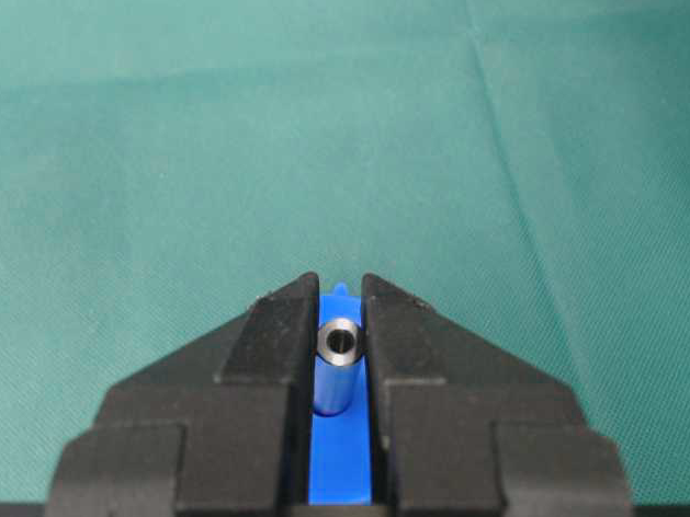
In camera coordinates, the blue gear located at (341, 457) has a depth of 7.2 in.
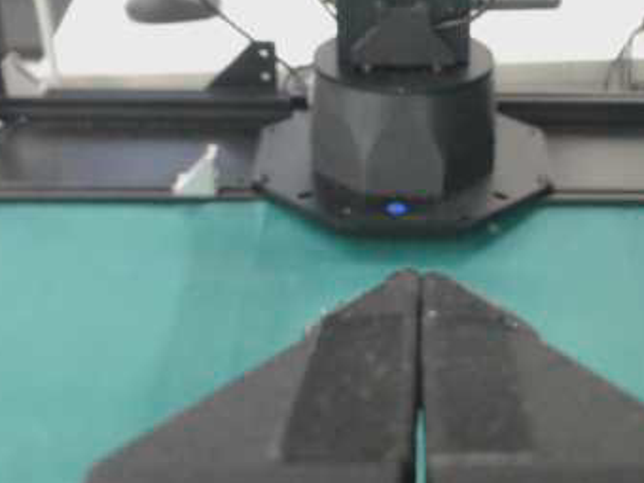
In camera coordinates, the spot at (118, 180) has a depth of 34.3 in.
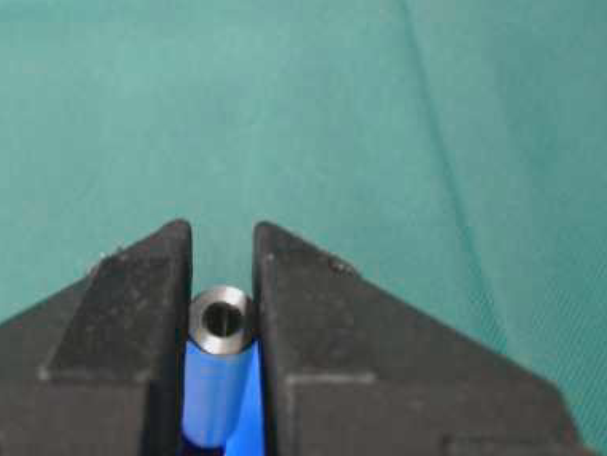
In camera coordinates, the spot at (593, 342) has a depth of 10.9 in.
